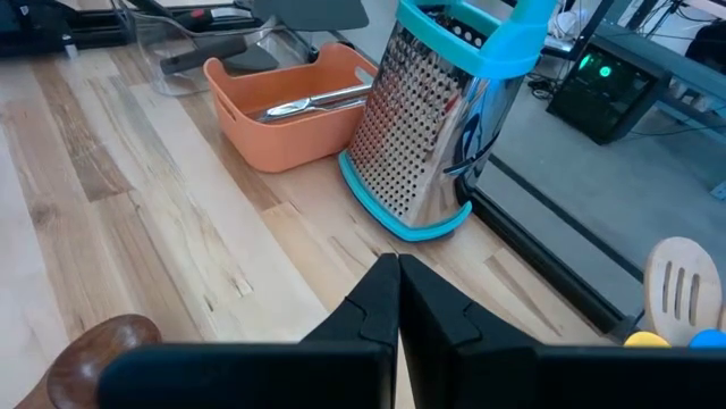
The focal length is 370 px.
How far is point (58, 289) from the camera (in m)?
0.293
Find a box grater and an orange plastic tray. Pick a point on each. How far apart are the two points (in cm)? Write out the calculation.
Box grater: at (459, 57), depth ≈ 27.4 cm
Orange plastic tray: at (278, 145), depth ≈ 38.5 cm
Offset in the image plane ≈ 16.7 cm
Depth offset = 38.5 − 27.4 = 11.1 cm
Distance = √(offset in the image plane² + depth offset²) = √(16.7² + 11.1²) = 20.1 cm
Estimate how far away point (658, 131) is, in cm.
280.3
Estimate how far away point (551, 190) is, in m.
2.011
